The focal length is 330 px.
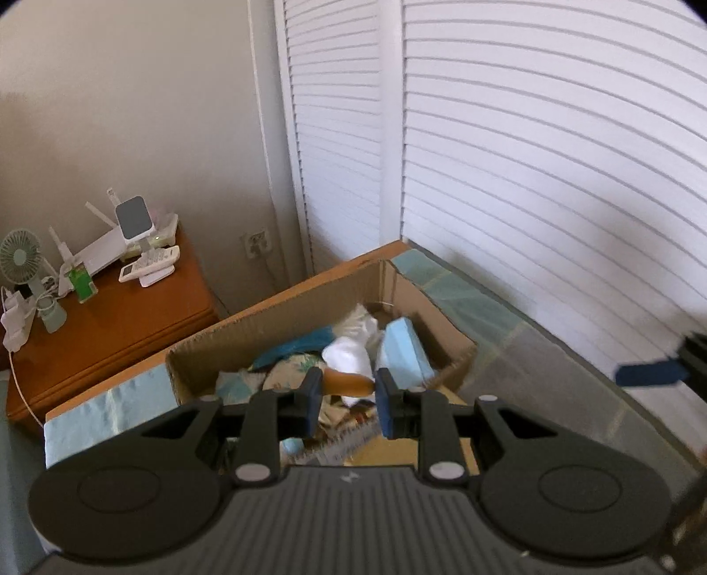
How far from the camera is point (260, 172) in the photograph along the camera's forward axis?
836 mm

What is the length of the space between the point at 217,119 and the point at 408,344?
2.406 feet

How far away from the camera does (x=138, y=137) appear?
0.586 m

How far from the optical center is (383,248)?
0.471m

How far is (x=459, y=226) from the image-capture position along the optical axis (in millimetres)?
409

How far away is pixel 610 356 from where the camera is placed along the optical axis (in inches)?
10.83

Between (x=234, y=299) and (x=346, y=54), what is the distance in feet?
2.574

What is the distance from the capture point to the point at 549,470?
0.171 ft

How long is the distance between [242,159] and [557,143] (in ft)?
2.476

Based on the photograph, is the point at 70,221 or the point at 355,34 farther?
the point at 70,221

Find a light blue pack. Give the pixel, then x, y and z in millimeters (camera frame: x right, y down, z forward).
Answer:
(402, 350), at (46, 46, 280)

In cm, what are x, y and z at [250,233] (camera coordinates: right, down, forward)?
(-28.8, -18.7, 92.4)

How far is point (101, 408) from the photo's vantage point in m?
0.279

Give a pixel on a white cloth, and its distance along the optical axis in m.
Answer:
(349, 358), 0.274 m

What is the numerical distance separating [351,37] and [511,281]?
18.23 inches

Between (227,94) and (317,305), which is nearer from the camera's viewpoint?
(317,305)

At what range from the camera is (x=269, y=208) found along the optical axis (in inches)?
36.04

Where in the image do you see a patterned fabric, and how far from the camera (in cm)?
(287,376), 27.7 cm

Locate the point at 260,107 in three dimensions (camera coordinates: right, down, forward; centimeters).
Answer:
(-22.7, -48.3, 71.8)

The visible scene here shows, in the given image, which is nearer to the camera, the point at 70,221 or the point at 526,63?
the point at 526,63
